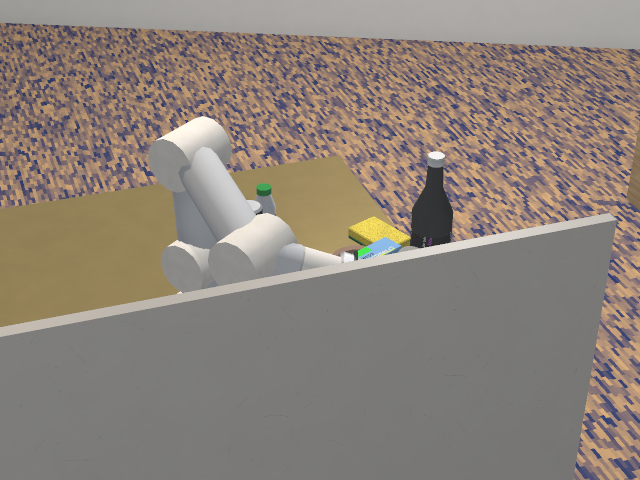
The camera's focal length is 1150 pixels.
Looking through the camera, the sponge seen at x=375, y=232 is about 2.36 m away.
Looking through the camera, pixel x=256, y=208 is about 2.22 m away.
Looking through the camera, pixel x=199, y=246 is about 2.01 m away.
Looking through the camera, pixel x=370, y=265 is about 1.51 m away.
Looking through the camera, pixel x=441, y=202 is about 2.08 m away.
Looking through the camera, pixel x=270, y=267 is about 1.75 m away.
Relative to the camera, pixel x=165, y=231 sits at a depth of 2.40 m.
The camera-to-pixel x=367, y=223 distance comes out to 2.39 m.
